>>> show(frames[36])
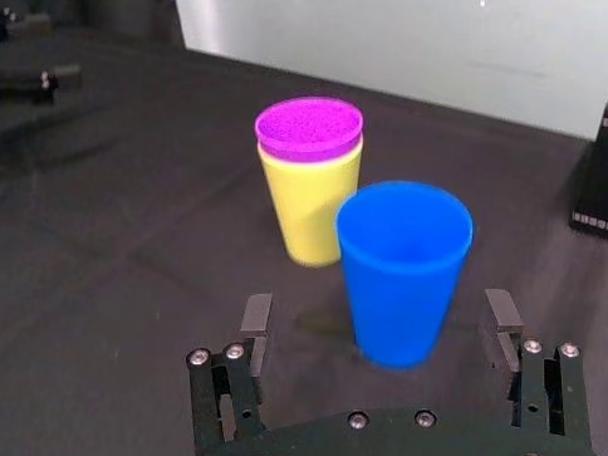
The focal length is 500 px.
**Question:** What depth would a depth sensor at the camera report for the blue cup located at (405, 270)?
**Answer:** 0.203 metres

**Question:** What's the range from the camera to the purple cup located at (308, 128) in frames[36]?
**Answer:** 0.315 metres

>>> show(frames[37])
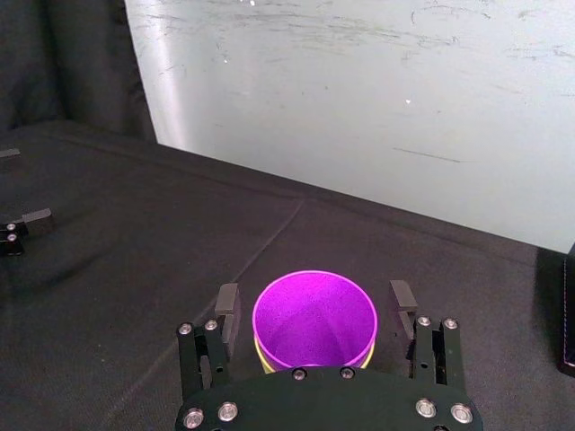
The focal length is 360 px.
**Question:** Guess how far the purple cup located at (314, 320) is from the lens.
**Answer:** 0.225 metres

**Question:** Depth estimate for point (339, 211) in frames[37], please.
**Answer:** 0.417 metres

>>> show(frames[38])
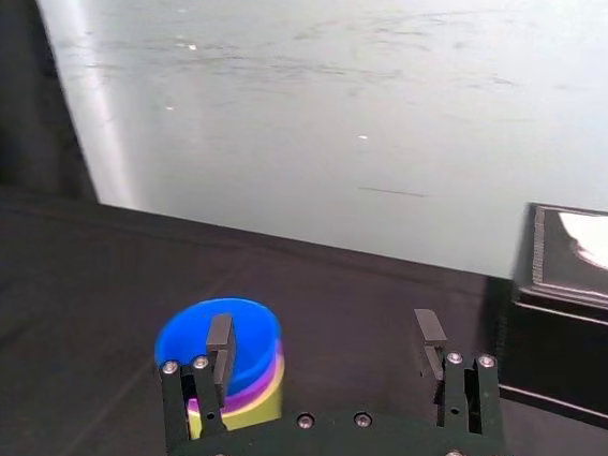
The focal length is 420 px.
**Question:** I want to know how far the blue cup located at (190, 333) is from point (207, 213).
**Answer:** 0.715 metres

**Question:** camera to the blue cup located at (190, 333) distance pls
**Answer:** 0.238 metres

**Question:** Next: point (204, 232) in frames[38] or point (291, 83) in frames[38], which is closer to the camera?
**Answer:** Point (204, 232) in frames[38]

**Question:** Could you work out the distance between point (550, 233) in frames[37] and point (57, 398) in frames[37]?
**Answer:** 0.699 metres

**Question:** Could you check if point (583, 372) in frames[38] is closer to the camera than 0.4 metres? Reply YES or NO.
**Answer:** YES

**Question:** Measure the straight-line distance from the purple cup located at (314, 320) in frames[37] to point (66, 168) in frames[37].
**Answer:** 0.479 metres

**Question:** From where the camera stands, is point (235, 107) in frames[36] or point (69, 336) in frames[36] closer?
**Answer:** Point (69, 336) in frames[36]

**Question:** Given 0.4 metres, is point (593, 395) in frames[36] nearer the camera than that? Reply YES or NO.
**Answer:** YES

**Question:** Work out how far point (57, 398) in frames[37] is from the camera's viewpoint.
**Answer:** 0.243 metres

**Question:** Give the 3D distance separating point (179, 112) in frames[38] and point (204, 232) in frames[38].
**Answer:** 0.399 metres

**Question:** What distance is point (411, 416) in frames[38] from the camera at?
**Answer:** 0.289 metres

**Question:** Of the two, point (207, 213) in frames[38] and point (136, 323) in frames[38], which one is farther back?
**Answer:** Point (207, 213) in frames[38]

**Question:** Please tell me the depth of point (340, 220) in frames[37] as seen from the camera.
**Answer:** 0.402 metres

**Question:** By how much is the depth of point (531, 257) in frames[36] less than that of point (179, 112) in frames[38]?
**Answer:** 0.511 metres

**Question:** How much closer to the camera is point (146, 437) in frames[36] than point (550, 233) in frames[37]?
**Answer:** 0.345 metres

